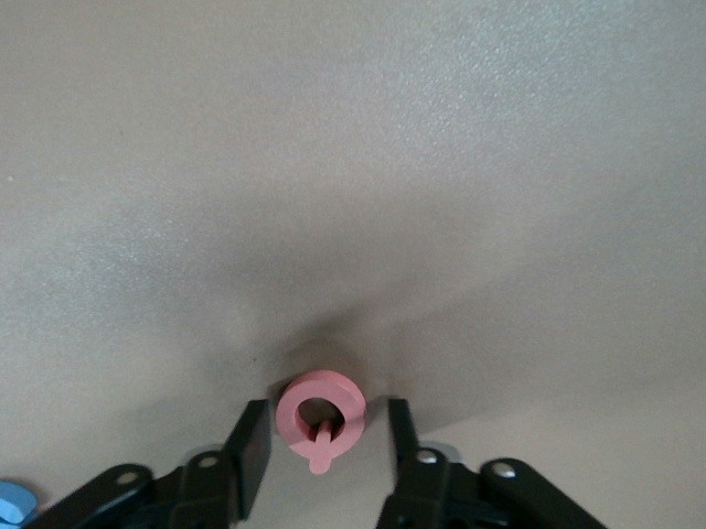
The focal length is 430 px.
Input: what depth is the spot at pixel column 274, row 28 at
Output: 13.3 cm.
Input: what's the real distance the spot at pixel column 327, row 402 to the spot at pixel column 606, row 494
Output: 11.5 cm.
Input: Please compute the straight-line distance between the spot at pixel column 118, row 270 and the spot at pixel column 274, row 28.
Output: 9.9 cm.
